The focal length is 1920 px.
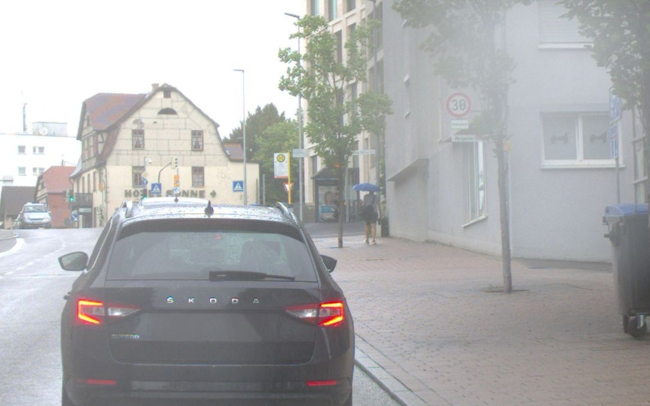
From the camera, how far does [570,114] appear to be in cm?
4428

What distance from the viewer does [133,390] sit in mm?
10573

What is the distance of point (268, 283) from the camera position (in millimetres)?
10691

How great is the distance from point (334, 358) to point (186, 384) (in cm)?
84

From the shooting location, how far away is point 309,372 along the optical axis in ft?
35.1

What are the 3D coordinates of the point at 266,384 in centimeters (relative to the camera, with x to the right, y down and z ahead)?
(-32, 100, 1065)

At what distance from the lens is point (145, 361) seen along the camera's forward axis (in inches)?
417

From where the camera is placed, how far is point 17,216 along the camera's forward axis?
10696 millimetres

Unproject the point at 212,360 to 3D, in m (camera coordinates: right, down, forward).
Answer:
(-0.62, 0.87, 10.62)

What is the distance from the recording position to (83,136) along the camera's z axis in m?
10.6

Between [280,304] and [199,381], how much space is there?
62 centimetres

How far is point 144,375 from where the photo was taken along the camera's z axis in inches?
419

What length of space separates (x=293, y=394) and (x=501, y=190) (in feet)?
123

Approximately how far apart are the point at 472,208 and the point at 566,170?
784 centimetres

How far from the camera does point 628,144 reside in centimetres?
3556

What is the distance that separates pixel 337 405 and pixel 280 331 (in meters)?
0.52

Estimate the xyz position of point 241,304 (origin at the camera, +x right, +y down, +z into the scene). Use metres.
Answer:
(-0.47, 0.56, 10.67)
